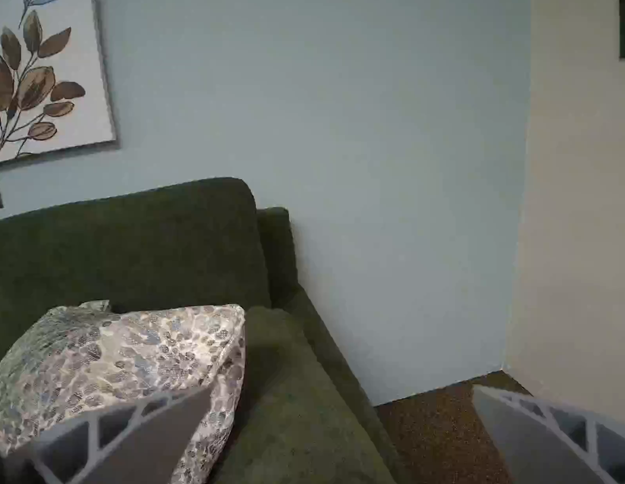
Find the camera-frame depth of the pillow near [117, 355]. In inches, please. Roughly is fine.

That's 12 inches.

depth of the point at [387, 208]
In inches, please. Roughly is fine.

About 46 inches from the camera.

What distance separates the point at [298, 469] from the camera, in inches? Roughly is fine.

I'd estimate 11 inches.

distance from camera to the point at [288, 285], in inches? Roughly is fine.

Roughly 38 inches from the viewpoint.

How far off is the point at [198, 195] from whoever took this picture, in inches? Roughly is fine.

It's about 28 inches away.

